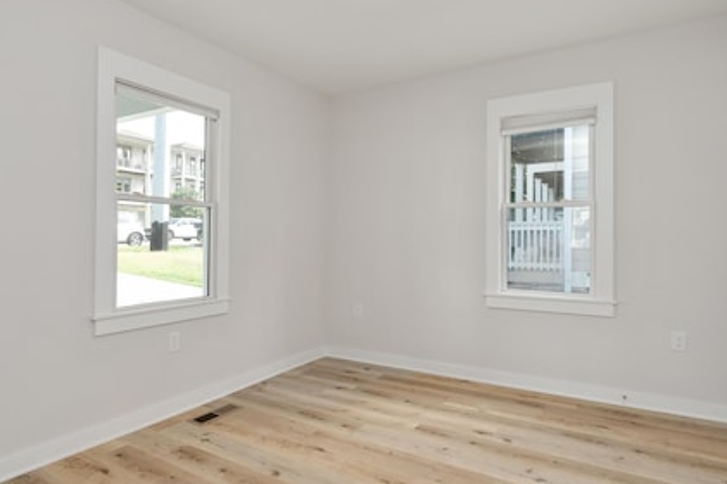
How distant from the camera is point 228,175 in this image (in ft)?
11.9

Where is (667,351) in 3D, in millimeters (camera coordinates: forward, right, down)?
(3233, 2048, 741)

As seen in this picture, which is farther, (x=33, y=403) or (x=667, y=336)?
(x=667, y=336)

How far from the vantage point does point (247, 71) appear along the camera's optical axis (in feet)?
12.5

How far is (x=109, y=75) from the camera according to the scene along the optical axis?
279 centimetres

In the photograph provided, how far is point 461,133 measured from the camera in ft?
13.2

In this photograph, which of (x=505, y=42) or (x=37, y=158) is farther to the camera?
(x=505, y=42)

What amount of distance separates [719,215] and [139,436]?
386cm

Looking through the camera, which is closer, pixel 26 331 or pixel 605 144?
pixel 26 331

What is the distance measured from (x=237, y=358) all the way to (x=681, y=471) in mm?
2903

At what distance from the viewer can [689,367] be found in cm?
316

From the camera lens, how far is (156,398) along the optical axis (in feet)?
10.0

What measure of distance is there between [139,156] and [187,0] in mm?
995

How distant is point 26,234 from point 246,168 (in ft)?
5.51

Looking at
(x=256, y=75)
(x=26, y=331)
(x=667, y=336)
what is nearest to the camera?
(x=26, y=331)

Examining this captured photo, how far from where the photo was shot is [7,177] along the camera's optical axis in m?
2.35

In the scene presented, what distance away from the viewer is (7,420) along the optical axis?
7.61 ft

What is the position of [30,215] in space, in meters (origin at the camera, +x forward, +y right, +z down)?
(2.43, -1.71, -0.14)

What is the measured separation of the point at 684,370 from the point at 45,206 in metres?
4.00

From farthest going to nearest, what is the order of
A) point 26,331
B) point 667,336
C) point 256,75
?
point 256,75 → point 667,336 → point 26,331

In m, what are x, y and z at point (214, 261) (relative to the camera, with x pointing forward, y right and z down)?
(3.57, -1.12, 0.15)

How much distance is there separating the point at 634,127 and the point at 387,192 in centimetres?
200

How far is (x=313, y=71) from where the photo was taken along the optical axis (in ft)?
13.4
